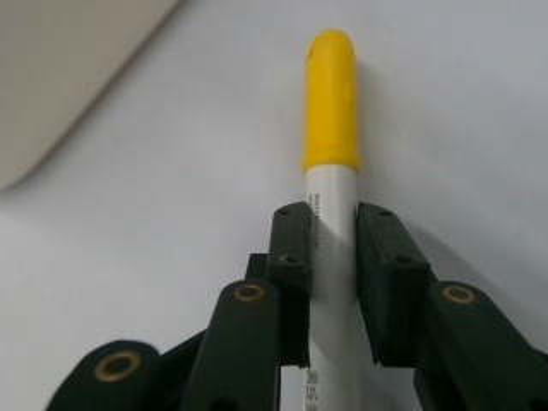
what's the real distance point column 208, row 141 to the yellow cap at column 331, row 103
Report lengths in centimetres. Answer: 6.1
From the camera, how far is point column 127, row 233? Report lengths in centimetres. Answer: 14.1
does the camera sit more than 22 cm from point column 100, row 293
(Y/N) Answer: N.
Relative to the camera, is the yellow cap at column 331, row 103 farther off than point column 514, row 95? (Y/N) Answer: N.
How far into the scene is point column 315, row 336, counting from the camera? Report lengths in centimetres. Answer: 8.4
what depth is point column 208, row 141 at
Report lengths in centimetres. Answer: 14.2
How far does the camera sit from point column 40, row 28? Report lengths in centimetres. Answer: 11.7
